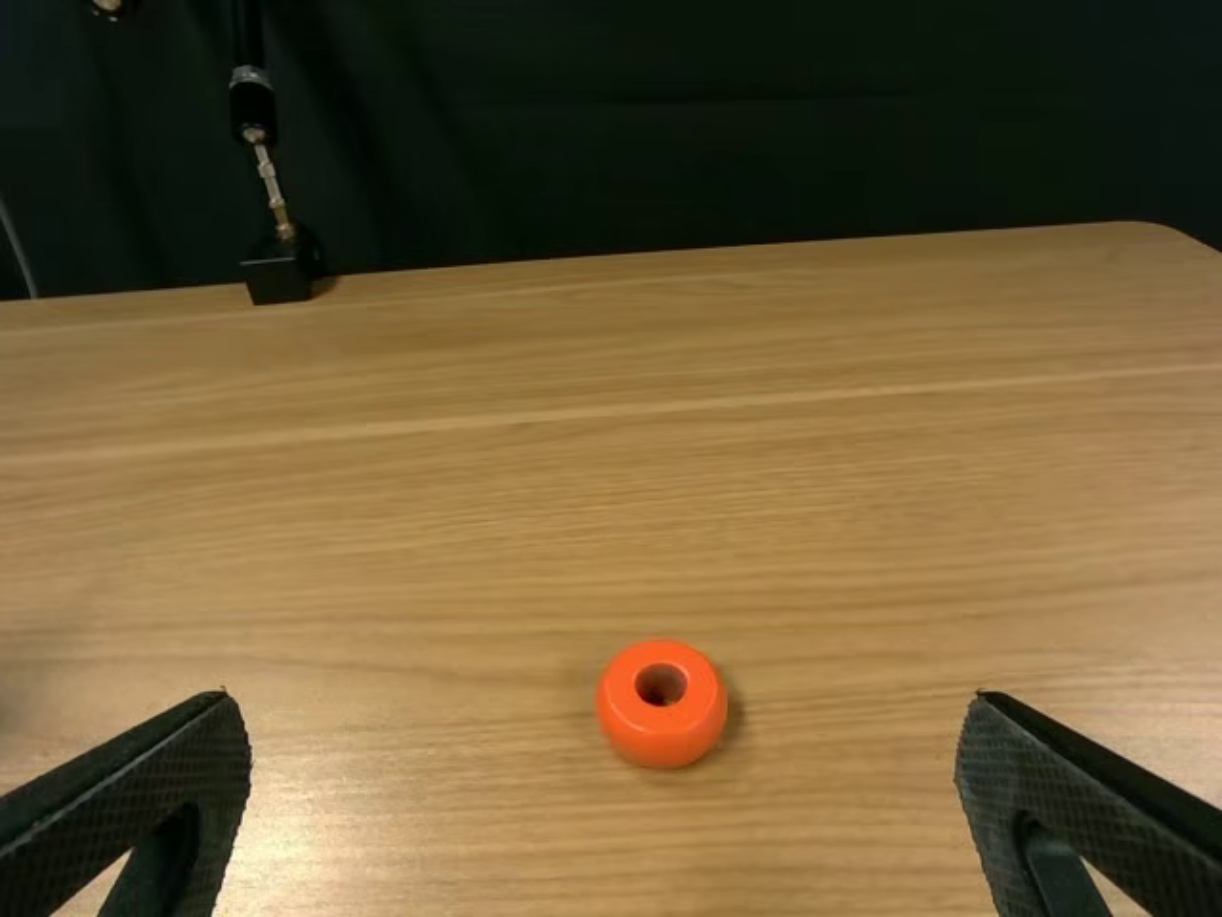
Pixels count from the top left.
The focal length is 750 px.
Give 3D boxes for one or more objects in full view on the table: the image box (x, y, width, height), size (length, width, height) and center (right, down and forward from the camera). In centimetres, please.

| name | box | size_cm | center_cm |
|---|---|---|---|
| orange ring | [596, 640, 131, 128] | [4.0, 3.9, 2.1] | [1.7, 8.5, 24.7] |

